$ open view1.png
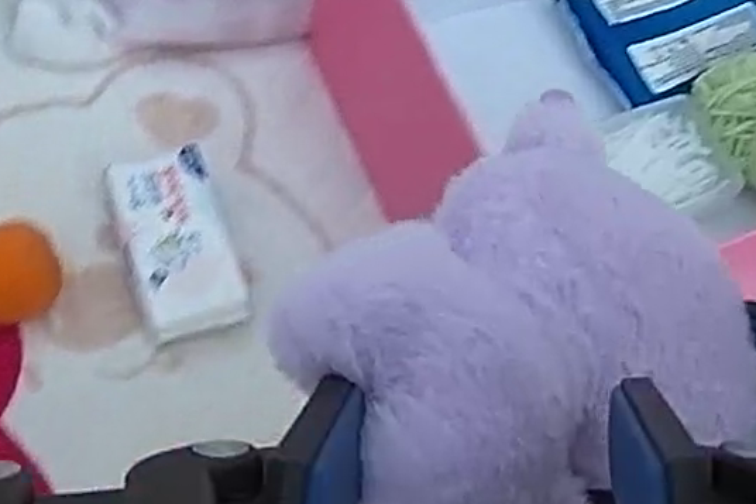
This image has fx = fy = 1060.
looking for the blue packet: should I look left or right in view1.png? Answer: Right
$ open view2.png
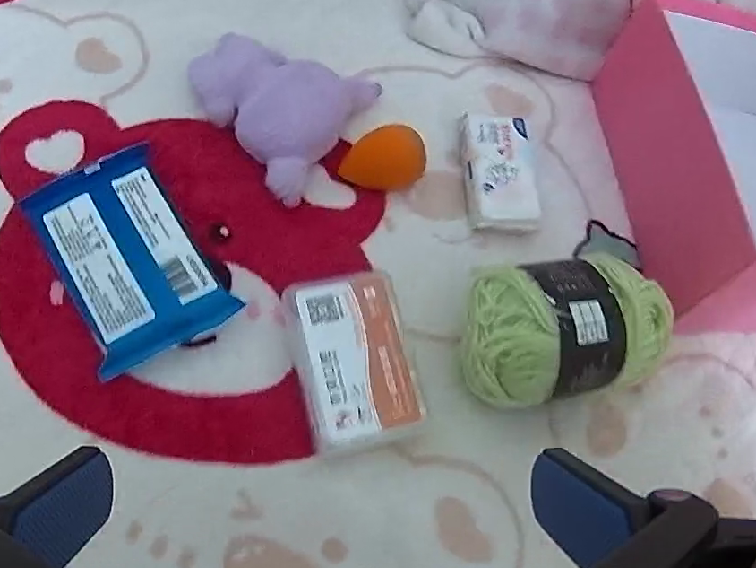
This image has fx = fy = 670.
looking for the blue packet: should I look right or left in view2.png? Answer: Left
